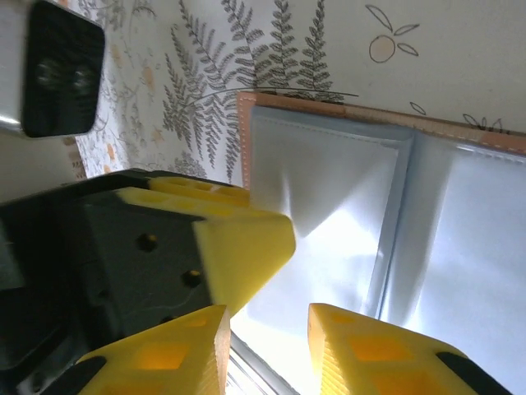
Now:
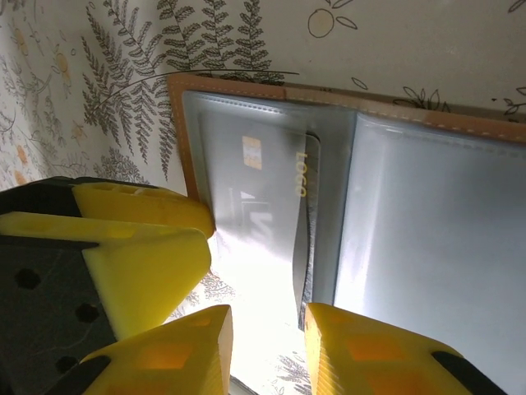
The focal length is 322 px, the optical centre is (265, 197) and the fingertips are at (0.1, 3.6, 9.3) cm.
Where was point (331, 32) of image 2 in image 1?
[392, 58]
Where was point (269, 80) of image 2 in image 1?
[329, 100]
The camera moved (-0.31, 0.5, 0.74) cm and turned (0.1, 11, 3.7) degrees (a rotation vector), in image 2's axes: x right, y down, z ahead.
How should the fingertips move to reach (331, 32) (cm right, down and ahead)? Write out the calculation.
In image 1: (392, 58)
Lens distortion: small
With the camera's turn undone = (392, 58) rotated by (-0.1, -11, -3.7) degrees = (316, 60)
Disparity in y = 60 - 32 = 28 px
Pixels from centre = 60 - 197 = -137 px
Depth = (focal length · move down - pixels from centre · move ahead) / disparity = (322 · 0.5 - (-137) · 0.74) / 28 = (161 - (-101.38)) / 28 = 262.38 / 28 = 9.4 cm
Right of the camera = (x - centre x) · depth / focal length = (331 - 265) · 9.4 / 322 = 1.9 cm
Down from the camera = (y - centre y) · depth / focal length = (32 - 197) · 9.4 / 322 = -4.8 cm
Offset = (right, down, depth) - fingertips = (1.9, -4.8, 9.4) - (0.1, 3.6, 9.3) = (1.8, -8.4, 0.1) cm
If I closed now, would that point be between the fingertips? no
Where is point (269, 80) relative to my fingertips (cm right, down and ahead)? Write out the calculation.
In image 1: (329, 100)
Lens distortion: small
With the camera's turn undone = (329, 100) rotated by (-0.1, -11, -3.7) degrees = (260, 100)
Disparity in y = 100 - 80 = 20 px
Pixels from centre = 100 - 197 = -97 px
Depth = (focal length · move down - pixels from centre · move ahead) / disparity = (322 · 0.5 - (-97) · 0.74) / 20 = (161 - (-71.78)) / 20 = 232.78 / 20 = 11.6 cm
Right of the camera = (x - centre x) · depth / focal length = (269 - 265) · 11.6 / 322 = 0.1 cm
Down from the camera = (y - centre y) · depth / focal length = (80 - 197) · 11.6 / 322 = -4.2 cm
Offset = (right, down, depth) - fingertips = (0.1, -4.2, 11.6) - (0.1, 3.6, 9.3) = (0.0, -7.8, 2.3) cm
If I closed now, would that point be between the fingertips? no
